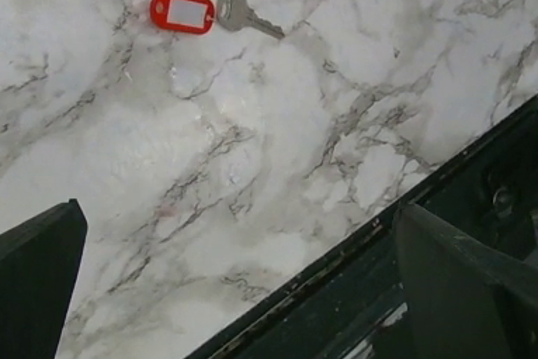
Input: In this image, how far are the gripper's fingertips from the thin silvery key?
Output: 22.0 centimeters.
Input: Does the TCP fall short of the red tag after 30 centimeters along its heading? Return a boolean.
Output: False
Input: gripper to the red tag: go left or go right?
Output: Left.
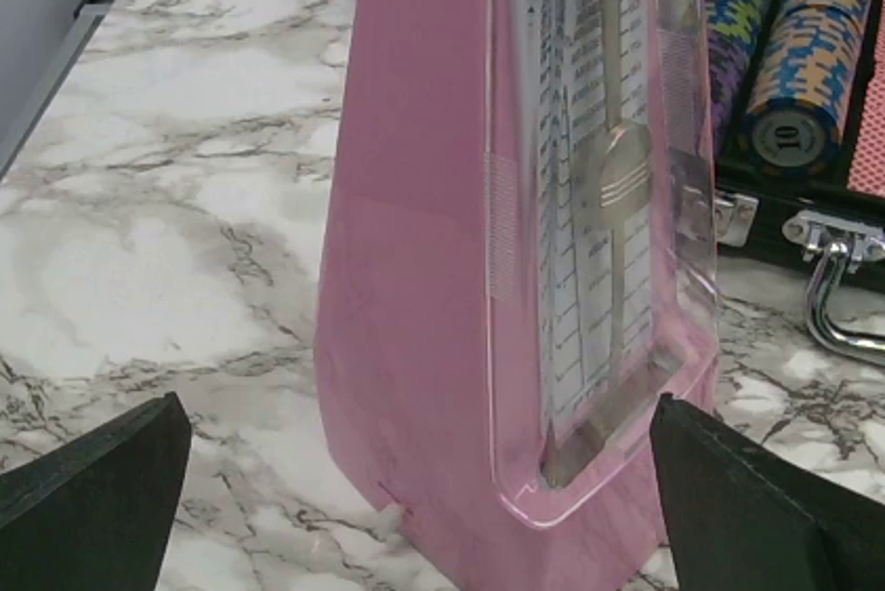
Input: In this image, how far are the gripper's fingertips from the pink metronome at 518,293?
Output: 3.6 centimeters.
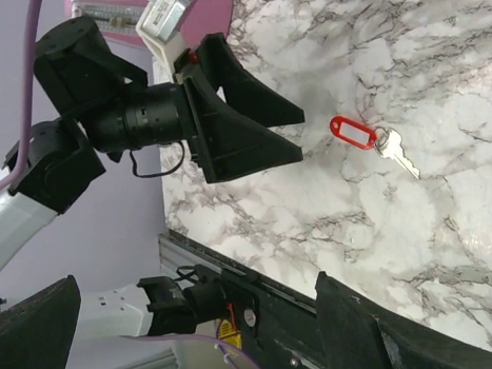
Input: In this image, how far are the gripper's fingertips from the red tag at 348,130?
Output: 30.4 centimeters.
